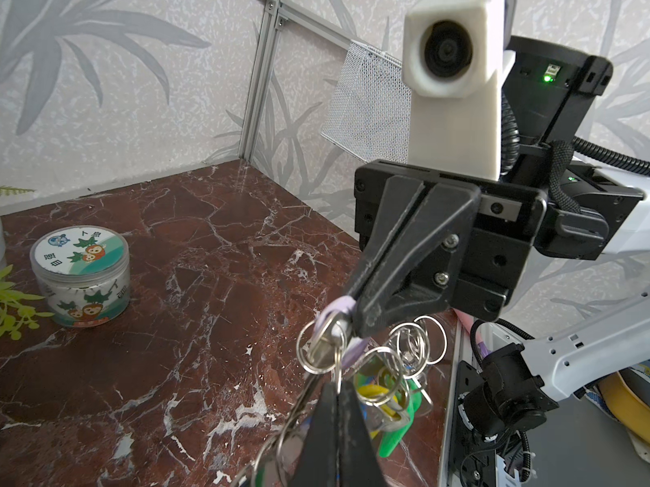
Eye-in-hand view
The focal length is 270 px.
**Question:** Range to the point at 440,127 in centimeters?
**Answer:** 13.9 cm.

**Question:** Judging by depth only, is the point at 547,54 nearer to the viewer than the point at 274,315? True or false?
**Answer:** True.

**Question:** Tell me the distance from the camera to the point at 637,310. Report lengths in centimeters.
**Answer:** 30.3 cm.

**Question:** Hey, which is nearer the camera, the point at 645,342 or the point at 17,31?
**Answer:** The point at 645,342.

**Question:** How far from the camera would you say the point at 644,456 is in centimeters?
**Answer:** 52.5 cm.

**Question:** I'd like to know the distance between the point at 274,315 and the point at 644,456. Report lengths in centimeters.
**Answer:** 79.1 cm.

